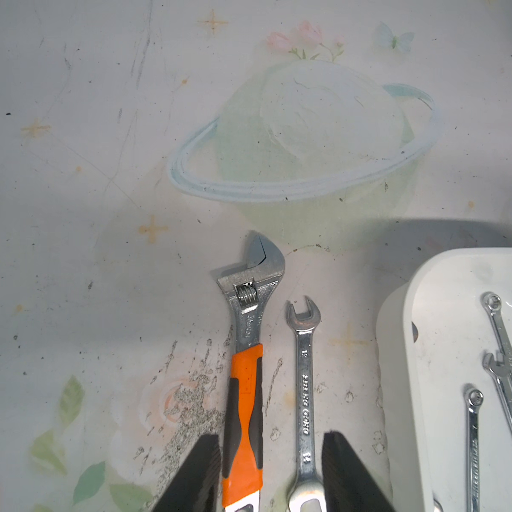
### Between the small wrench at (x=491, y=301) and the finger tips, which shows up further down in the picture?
The finger tips

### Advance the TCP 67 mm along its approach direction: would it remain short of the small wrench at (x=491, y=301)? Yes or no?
Yes

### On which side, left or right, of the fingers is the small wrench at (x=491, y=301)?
right

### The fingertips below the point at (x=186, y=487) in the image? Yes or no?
No

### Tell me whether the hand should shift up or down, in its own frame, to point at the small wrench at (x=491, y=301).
Down

